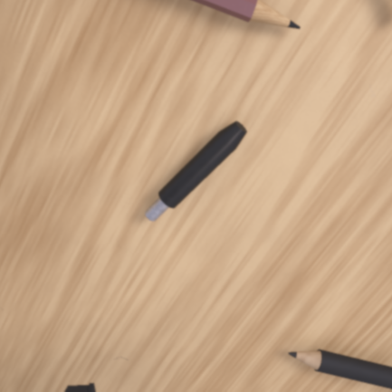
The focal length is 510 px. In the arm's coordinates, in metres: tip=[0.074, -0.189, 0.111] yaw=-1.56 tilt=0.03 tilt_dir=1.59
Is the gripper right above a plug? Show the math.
Plug: at (197, 169)
Going straight down, the gripper lands at: (256, 212)
Error right in the picture ≈ -0.022 m
Error up in the picture ≈ 0.023 m
Picture right, in the arm's axes = (cos(yaw), sin(yaw)) = (cos(-1.56), sin(-1.56)) = (0.011, -1.000)
Picture up, in the arm's axes = (-sin(yaw), cos(yaw)) = (1.000, 0.011)
Move = error right × picture right + error up × picture up = -0.022 × (0.011, -1.000) + 0.023 × (1.000, 0.011) = (0.023, 0.022) m
New position = tip + move = (0.074, -0.189) + (0.023, 0.022) = (0.097, -0.167) m
Distance to move = √(0.023² + 0.022²) = 0.032 m
Lined up (within 0.02 m)? 0.032 ≥ 0.02, so no
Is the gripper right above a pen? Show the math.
Pen: at (368, 371)
Going straight down, the gripper lands at: (256, 212)
Error right in the picture ≈ 0.050 m
Error up in the picture ≈ -0.080 m
Picture right, in the arm's axes = (cos(yaw), sin(yaw)) = (cos(-1.56), sin(-1.56)) = (0.011, -1.000)
Picture up, in the arm's axes = (-sin(yaw), cos(yaw)) = (1.000, 0.011)
Move = error right × picture right + error up × picture up = 0.050 × (0.011, -1.000) + (-0.080) × (1.000, 0.011) = (-0.079, -0.051) m
New position = tip + move = (0.074, -0.189) + (-0.079, -0.051) = (-0.005, -0.240) m
Distance to move = √((-0.079)² + (-0.051)²) = 0.094 m
Lined up (within 0.02 m)? 0.094 ≥ 0.02, so no
